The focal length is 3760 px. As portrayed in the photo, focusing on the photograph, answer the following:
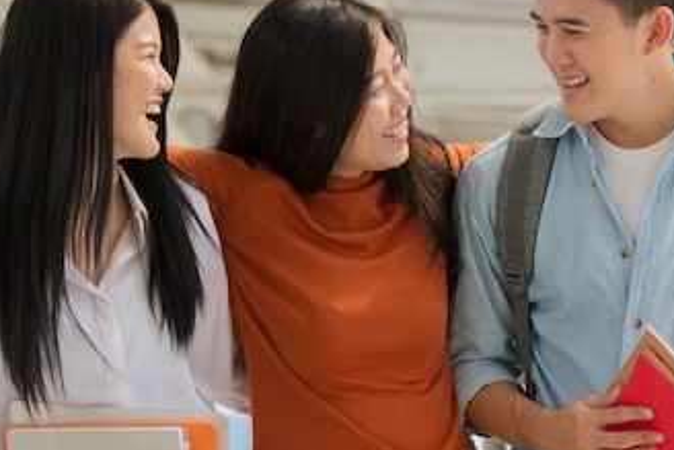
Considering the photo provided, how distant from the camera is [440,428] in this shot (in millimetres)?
6840

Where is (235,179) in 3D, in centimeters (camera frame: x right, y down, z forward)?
(-19, -9, 708)

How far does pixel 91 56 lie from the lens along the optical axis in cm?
631

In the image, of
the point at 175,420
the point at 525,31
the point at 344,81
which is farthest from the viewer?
the point at 525,31

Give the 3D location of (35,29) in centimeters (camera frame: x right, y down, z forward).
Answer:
(-50, -33, 631)

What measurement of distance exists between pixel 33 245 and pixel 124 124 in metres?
0.29

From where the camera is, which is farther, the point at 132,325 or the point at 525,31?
the point at 525,31

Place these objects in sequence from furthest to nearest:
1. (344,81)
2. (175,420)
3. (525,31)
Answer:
(525,31) → (344,81) → (175,420)

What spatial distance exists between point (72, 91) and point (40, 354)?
1.53 feet

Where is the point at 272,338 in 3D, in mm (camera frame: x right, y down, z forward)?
(-117, 204, 6791)

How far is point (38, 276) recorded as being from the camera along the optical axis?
243 inches

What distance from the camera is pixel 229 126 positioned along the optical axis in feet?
24.1

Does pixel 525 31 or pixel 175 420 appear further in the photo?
pixel 525 31

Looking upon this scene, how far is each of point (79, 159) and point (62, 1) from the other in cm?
27

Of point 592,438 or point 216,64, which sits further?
point 216,64

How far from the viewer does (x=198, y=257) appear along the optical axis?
6.61 meters

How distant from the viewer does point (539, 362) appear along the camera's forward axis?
22.7 ft

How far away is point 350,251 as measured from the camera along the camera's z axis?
272 inches

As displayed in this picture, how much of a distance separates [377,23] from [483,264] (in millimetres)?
522

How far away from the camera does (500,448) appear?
34.6 ft

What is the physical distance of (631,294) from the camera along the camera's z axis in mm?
6675

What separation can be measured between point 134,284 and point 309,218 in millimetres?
639

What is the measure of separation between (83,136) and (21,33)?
206mm
